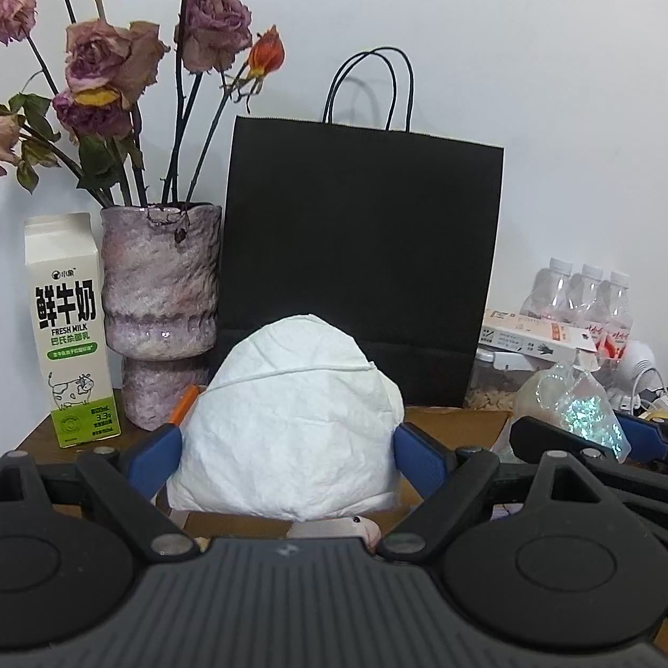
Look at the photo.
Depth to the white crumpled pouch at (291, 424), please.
13.1 cm from the camera.
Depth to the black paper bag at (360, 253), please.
34.5 cm from the camera.
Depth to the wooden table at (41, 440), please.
36.2 cm from the camera.
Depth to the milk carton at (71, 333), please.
33.4 cm from the camera.
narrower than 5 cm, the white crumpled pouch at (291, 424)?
no
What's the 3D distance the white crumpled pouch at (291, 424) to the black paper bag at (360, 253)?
Roughly 24.4 cm.
